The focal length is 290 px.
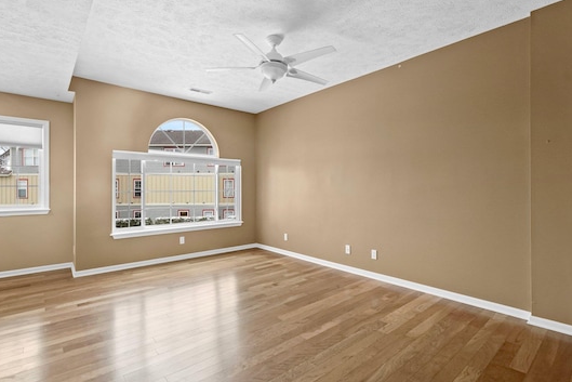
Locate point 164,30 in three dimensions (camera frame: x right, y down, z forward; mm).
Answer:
(-1214, -1603, 2957)

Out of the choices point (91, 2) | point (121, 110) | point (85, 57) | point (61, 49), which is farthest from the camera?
point (121, 110)

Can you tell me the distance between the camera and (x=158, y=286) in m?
3.72

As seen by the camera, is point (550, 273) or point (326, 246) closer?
point (550, 273)

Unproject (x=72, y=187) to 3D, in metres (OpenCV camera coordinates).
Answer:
(-3.42, -0.05, 4.69)

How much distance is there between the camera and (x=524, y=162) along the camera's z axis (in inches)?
109

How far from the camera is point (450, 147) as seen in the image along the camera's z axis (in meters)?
3.28

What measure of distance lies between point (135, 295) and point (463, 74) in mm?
4479

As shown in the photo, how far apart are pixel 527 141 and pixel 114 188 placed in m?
5.24

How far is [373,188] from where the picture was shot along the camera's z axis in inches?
160

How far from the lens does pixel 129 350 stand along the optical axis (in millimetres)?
2243

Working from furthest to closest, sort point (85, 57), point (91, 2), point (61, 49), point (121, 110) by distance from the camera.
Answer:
point (121, 110)
point (85, 57)
point (61, 49)
point (91, 2)

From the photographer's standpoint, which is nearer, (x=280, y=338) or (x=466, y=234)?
(x=280, y=338)

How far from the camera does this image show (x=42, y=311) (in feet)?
9.80

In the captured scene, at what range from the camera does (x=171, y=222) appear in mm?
5192

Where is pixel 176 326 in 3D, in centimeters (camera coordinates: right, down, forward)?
(-100, 124, 264)

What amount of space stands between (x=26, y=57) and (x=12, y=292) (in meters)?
2.74

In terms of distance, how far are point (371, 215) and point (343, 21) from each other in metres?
2.44

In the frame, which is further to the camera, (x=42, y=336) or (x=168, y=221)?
(x=168, y=221)

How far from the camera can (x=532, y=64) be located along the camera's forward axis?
268 centimetres

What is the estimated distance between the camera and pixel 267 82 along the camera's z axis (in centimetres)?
344

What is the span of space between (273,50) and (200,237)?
3.55 metres

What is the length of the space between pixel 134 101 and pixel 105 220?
191 centimetres
